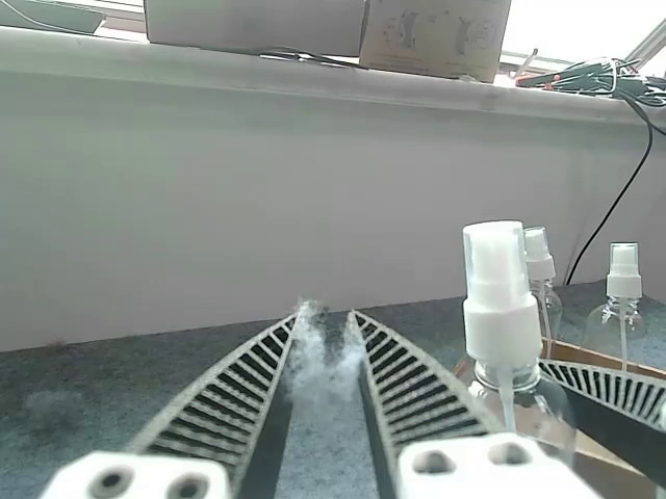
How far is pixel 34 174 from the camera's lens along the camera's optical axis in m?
0.393

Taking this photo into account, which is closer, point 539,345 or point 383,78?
point 539,345

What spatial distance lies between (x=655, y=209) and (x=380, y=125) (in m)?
0.506

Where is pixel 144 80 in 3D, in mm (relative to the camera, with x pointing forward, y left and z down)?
(396, 159, -142)

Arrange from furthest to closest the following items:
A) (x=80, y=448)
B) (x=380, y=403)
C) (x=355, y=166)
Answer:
(x=355, y=166) > (x=80, y=448) > (x=380, y=403)

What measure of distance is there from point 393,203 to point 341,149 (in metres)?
0.093

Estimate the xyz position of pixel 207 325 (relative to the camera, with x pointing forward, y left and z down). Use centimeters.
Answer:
(49.5, 13.2, 8.1)

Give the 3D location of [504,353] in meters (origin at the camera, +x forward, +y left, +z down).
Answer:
(0.146, -0.053, 0.032)

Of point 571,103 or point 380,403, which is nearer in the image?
point 380,403

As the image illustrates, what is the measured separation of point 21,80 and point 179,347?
261mm

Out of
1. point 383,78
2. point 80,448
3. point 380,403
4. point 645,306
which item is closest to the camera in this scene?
point 380,403

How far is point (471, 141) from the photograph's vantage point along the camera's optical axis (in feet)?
1.828

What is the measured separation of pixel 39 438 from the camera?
324 mm

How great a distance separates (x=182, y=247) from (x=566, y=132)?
0.497 metres

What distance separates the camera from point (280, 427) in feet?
0.337

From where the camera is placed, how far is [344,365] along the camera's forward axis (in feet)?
0.356

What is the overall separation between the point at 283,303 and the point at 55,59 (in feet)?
1.005

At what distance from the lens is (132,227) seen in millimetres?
437

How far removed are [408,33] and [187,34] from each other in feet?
0.780

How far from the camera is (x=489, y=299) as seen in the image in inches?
5.71

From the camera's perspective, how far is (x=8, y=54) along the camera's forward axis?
33.5cm

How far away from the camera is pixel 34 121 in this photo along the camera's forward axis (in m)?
0.381

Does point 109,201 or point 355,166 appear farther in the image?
point 355,166
